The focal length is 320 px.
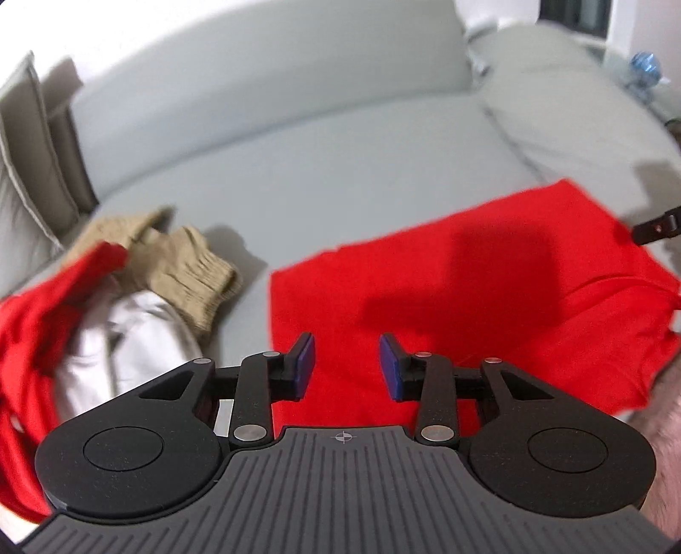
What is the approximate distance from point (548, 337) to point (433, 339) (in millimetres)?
97

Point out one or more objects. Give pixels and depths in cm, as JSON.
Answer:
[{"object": "grey sofa seat", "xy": [297, 170], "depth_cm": 45.3}, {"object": "red garment", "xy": [468, 298], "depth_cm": 26.4}]

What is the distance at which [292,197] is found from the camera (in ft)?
1.365

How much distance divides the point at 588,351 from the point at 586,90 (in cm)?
47.1

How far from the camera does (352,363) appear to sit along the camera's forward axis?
233 mm

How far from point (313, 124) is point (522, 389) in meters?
0.560

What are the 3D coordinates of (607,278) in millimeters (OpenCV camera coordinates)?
(253, 4, 234)

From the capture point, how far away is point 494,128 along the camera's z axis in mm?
471

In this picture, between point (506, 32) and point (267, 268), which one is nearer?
point (267, 268)

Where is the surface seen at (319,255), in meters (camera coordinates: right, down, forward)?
(-0.029, -0.019, 0.326)

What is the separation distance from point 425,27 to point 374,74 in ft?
0.520

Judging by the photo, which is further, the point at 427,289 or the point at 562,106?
the point at 562,106

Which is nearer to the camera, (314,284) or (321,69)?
(314,284)

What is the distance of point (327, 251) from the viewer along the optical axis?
32.9 centimetres

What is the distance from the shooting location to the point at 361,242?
0.336 metres

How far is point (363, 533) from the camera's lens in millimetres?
37

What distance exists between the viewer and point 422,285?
28.7 centimetres

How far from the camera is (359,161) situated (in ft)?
1.456
